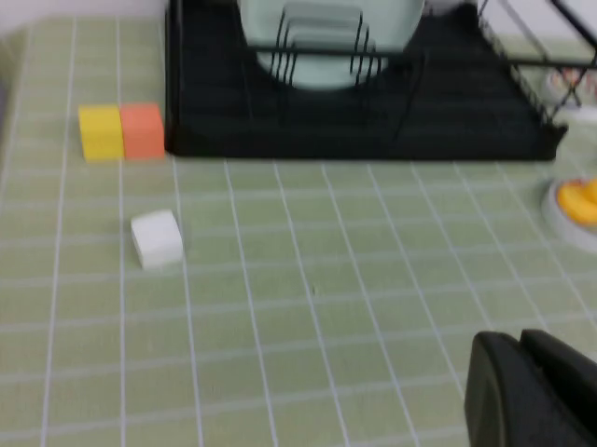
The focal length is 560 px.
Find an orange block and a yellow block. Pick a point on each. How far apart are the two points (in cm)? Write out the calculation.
Orange block: pixel (142, 118), depth ≈ 53.6 cm
Yellow block: pixel (100, 125), depth ≈ 52.1 cm
Difference across the image ≈ 3.5 cm
Depth difference = 53.6 - 52.1 = 1.5 cm
Total distance = √(difference across the image² + depth difference²) = √(3.5² + 1.5²) = 3.8 cm
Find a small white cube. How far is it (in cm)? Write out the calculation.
Position in the image: (156, 233)
Edges: (150, 214), (165, 265)
Span in pixels = √((165 - 150)² + (265 - 214)²) = 53 px
Actual span ≈ 4.4 cm
Depth = focal length × actual span / span in pixels = 560 × 4.4 / 53 = 46.5 cm
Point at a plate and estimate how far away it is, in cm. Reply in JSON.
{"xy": [369, 25], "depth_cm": 60.9}
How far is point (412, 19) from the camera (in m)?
0.603
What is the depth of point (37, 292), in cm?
43.9
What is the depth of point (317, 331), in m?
0.457
